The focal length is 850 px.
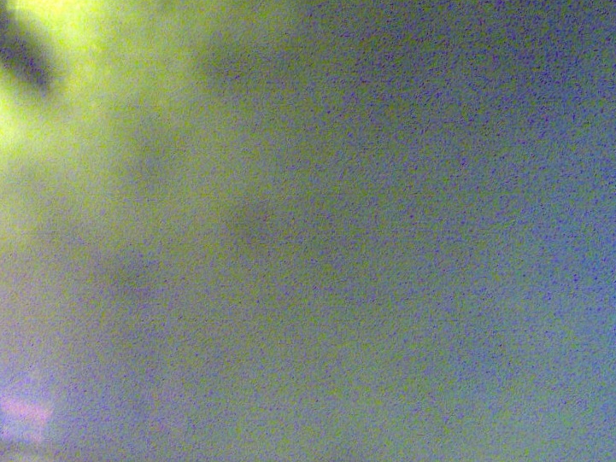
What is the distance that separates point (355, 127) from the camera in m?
7.46

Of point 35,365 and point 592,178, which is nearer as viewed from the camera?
point 592,178

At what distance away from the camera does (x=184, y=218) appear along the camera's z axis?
8.56 m

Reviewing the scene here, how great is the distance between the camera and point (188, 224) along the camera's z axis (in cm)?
855

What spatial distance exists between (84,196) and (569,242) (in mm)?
5273

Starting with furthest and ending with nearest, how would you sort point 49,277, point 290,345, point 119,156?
point 49,277 > point 119,156 > point 290,345

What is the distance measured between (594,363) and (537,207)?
1.18m

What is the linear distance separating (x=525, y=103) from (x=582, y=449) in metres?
2.46

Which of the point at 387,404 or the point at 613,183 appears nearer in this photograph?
the point at 613,183

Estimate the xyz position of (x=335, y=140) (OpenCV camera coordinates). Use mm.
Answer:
(212, -751, 7533)

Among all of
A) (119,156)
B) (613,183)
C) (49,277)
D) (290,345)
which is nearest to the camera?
(613,183)

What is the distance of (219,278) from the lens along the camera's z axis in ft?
27.1

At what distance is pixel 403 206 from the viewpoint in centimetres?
722

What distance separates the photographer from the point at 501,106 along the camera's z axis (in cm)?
679

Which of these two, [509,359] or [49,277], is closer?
[509,359]

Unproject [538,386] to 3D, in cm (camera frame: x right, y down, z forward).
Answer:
(166, 111, 640)

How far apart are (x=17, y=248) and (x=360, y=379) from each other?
500 centimetres

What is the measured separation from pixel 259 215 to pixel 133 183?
172cm

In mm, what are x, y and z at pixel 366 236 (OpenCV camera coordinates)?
(487, 49, 7418)

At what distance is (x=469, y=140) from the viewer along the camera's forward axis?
272 inches

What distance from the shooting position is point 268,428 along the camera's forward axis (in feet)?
25.0

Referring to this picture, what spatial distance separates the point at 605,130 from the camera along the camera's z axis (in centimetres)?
639

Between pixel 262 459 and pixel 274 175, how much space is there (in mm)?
2522
